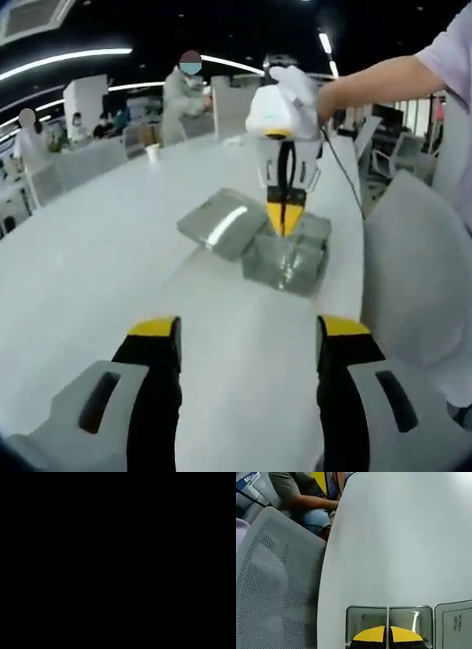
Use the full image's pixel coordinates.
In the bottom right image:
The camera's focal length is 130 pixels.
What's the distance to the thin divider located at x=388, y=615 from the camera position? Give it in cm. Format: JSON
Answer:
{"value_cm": 16.0}
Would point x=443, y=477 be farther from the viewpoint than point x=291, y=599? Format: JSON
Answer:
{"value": true}
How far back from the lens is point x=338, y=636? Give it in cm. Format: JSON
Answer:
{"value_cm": 20.3}
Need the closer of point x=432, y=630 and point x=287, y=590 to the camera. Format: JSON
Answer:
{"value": "point x=432, y=630"}
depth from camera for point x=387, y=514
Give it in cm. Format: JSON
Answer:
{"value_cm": 28.1}
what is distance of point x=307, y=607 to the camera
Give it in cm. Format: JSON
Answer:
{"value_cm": 25.4}
